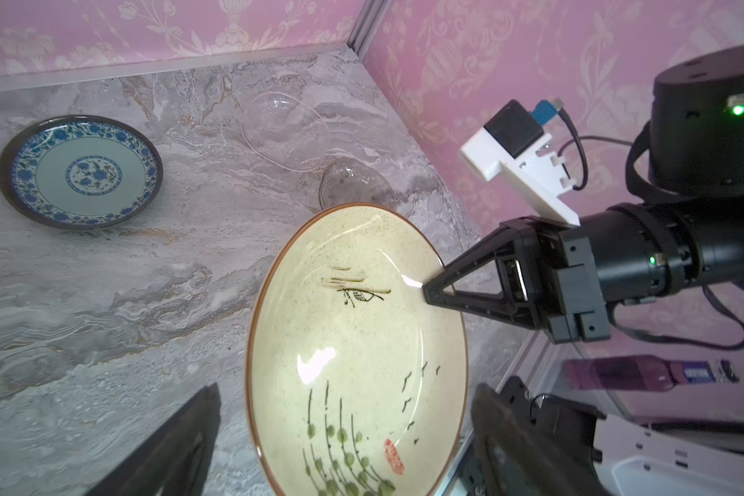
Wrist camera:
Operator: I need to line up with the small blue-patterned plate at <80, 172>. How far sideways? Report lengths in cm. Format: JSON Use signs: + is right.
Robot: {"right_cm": -32.6}
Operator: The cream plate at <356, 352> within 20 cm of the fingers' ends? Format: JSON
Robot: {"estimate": true}
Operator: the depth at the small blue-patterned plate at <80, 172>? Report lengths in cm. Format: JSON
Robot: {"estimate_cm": 35.1}
